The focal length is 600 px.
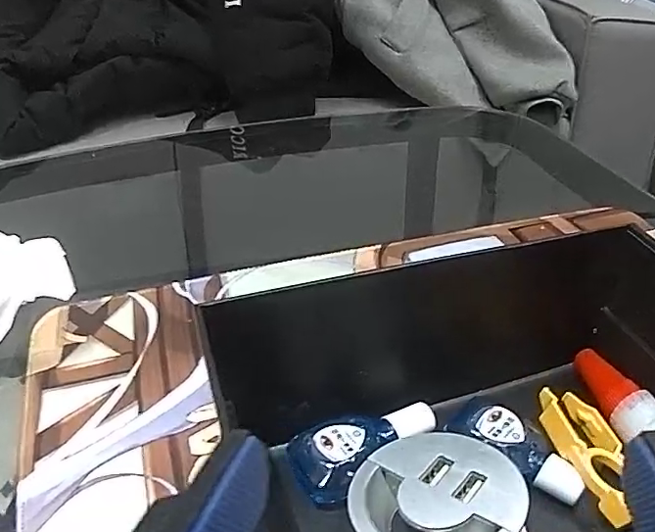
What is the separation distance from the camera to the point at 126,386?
26.3 cm

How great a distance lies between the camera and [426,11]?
0.833 m

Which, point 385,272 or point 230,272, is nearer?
point 385,272

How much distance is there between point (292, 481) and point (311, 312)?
0.065 meters

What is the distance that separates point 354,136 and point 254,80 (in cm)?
28.6

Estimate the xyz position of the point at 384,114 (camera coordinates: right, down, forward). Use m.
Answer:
(0.054, -0.151, 0.586)

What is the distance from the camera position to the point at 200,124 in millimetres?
800

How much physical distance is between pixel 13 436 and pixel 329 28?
2.302ft

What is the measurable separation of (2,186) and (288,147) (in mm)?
258

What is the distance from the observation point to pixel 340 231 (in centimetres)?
38.0

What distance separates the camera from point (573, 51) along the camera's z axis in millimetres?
841

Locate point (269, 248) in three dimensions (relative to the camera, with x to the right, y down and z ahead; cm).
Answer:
(-3.5, -1.1, 36.6)

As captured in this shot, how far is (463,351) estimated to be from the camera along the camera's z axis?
230 mm

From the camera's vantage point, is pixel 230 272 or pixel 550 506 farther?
pixel 230 272

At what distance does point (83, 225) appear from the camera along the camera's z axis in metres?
0.404

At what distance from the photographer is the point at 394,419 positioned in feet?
0.714

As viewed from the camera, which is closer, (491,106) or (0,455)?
(0,455)
